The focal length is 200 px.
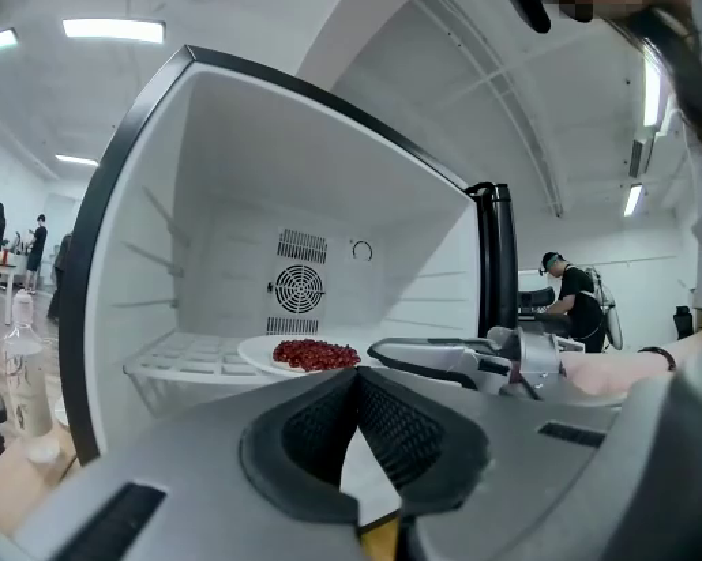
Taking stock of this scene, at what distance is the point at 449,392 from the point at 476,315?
221 millimetres

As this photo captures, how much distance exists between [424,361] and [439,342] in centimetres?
1.9

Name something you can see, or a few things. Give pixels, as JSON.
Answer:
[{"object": "plate", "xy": [266, 360]}]

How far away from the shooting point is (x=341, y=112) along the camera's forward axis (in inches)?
6.19

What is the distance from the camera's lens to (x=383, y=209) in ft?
1.055

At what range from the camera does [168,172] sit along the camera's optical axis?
0.124m

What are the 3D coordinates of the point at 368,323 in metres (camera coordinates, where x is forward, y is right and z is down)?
(0.410, 0.036, 0.087)

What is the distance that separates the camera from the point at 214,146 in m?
0.167

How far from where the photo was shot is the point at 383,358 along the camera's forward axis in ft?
0.535

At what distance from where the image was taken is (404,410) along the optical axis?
7.3 centimetres

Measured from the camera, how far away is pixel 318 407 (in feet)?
0.249

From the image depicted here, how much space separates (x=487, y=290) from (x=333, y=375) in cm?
25.8

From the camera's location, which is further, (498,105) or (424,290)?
(498,105)

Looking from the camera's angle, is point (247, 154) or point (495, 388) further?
point (247, 154)

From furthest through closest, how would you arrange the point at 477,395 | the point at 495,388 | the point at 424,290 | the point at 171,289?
1. the point at 424,290
2. the point at 171,289
3. the point at 495,388
4. the point at 477,395

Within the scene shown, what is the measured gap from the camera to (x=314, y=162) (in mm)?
220

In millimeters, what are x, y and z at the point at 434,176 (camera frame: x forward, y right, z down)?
(227, 104, -129)

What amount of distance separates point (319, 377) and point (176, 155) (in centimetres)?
20.6
